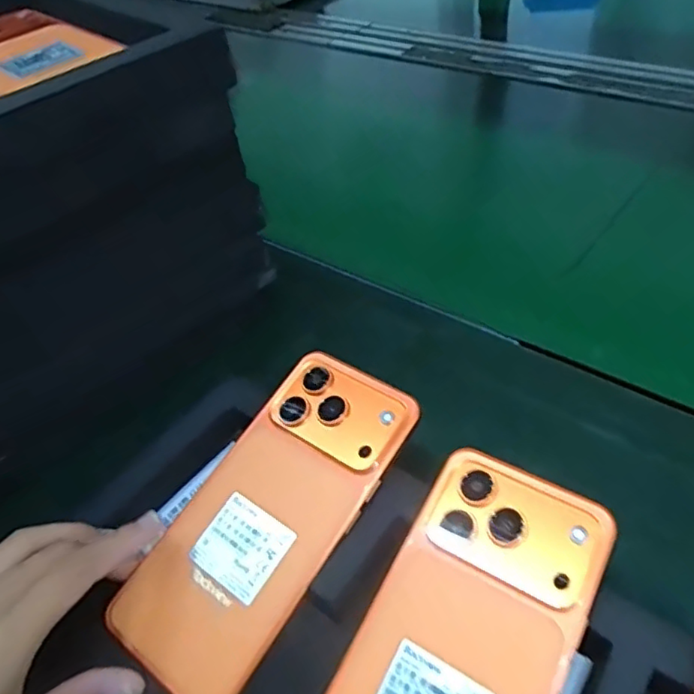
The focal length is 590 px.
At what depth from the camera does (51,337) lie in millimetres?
314

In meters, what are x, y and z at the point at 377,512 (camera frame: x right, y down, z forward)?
(0.014, 0.076, 0.277)

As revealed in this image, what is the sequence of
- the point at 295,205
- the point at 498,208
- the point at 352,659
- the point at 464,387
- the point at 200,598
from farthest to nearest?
the point at 295,205 > the point at 498,208 > the point at 464,387 > the point at 200,598 > the point at 352,659

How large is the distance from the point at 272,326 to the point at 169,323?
0.073 m

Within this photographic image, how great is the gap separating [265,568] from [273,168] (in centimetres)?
82.2

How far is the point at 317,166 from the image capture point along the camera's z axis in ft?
3.254

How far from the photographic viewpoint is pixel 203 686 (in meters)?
0.251

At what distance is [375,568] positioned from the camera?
27.0 cm

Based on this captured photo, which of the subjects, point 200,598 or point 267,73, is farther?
point 267,73

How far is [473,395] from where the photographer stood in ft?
1.153

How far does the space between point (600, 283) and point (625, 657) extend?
22.94 inches

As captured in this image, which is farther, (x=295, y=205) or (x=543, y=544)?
(x=295, y=205)

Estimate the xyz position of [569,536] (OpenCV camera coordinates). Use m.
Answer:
(0.093, 0.078, 0.246)

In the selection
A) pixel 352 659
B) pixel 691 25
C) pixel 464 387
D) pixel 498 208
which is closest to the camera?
pixel 352 659

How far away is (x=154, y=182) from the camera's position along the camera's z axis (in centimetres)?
31.5

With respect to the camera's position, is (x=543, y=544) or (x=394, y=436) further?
(x=394, y=436)

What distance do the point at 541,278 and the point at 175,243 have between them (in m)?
0.578

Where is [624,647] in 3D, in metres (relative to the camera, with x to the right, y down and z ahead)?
(0.107, 0.115, 0.229)

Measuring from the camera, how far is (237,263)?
0.378m

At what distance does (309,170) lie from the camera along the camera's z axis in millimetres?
992

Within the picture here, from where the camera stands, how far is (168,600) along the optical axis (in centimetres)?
27.5

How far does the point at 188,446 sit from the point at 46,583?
0.096m

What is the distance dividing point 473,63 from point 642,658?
2.335 feet
